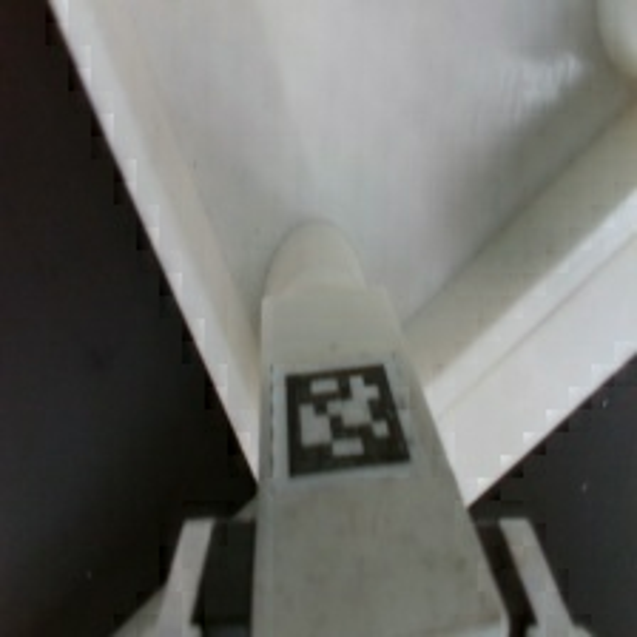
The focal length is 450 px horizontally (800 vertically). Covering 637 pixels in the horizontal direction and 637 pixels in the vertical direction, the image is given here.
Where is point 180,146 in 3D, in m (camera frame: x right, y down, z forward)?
(-0.041, -0.027, 0.129)

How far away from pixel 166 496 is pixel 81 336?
0.136ft

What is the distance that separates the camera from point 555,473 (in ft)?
0.575

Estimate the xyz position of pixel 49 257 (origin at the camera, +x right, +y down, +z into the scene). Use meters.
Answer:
(-0.082, -0.010, 0.136)

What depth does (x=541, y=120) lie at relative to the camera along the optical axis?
0.456ft

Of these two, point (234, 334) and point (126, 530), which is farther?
point (126, 530)

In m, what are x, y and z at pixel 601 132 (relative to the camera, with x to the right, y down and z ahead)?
(0.087, -0.032, 0.142)

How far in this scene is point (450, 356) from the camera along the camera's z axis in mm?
127

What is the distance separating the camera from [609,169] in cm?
13.1

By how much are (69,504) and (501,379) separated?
5.63 inches

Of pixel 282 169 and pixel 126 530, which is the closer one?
pixel 282 169

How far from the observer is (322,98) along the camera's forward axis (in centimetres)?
13.1

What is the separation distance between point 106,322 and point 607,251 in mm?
148

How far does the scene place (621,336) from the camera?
130 mm

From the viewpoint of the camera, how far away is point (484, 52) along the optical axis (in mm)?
133

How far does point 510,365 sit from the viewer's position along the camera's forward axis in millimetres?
128

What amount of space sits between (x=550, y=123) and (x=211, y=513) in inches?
5.29

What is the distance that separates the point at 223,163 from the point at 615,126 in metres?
0.121

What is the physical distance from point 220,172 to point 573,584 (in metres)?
0.171

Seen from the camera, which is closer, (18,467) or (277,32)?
(277,32)

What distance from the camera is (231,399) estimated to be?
12.1cm
